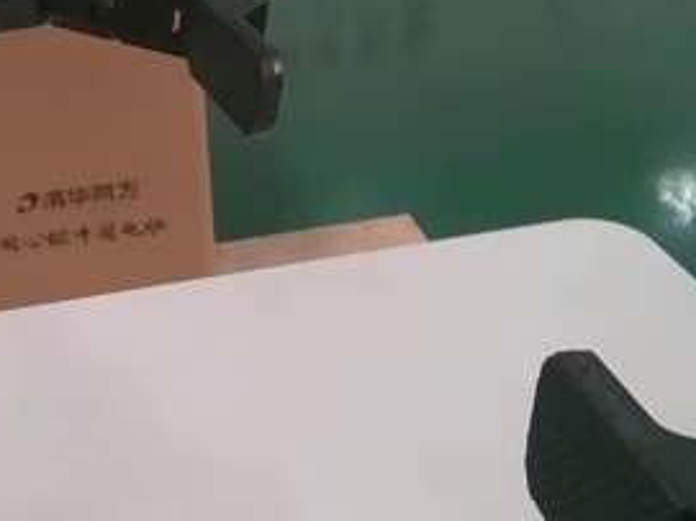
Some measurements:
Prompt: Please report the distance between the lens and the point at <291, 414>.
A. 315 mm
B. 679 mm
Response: B.

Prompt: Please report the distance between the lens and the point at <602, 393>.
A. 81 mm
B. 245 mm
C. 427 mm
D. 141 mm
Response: D.

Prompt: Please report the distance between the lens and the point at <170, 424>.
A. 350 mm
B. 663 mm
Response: B.

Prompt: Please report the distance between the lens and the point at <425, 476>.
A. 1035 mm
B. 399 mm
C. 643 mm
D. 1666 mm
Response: C.

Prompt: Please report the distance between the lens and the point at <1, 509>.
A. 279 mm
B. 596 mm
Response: B.

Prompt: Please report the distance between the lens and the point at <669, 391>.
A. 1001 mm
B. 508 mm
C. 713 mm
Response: C.

